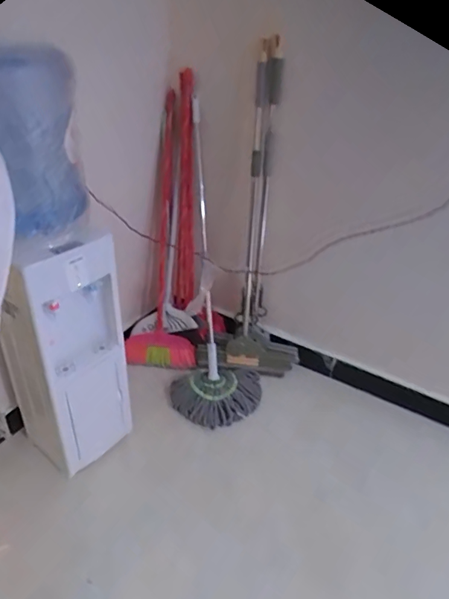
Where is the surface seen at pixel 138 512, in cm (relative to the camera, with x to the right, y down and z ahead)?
(-25.8, 64.1, 137.8)

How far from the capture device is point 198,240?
5.866 ft

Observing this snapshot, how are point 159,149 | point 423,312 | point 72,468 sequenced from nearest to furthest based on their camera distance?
point 423,312
point 72,468
point 159,149

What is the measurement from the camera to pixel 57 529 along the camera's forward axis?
4.282 feet

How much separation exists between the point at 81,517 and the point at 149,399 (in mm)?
504

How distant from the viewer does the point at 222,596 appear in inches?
48.16

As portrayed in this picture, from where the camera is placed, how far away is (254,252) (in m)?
1.666

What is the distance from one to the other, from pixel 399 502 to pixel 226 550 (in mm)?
585

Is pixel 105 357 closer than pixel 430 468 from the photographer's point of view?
Yes

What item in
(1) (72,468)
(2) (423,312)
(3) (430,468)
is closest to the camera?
(2) (423,312)

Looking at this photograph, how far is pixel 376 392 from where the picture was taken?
175.3 cm

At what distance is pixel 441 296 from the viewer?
3.715 feet

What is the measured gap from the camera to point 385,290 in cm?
124.2

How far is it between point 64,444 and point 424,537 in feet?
3.652

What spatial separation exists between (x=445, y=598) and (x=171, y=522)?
0.783 metres

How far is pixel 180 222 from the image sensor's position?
1.854 m

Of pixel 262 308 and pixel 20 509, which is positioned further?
pixel 262 308

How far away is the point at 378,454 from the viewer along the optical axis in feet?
5.178

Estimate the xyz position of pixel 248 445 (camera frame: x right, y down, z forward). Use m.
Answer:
(0.084, 0.506, 1.587)

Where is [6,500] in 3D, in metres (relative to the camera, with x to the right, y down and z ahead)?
(-0.629, 0.582, 1.327)

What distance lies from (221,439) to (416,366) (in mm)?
699

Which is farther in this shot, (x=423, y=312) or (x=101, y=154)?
(x=101, y=154)

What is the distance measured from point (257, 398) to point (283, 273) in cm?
54.7
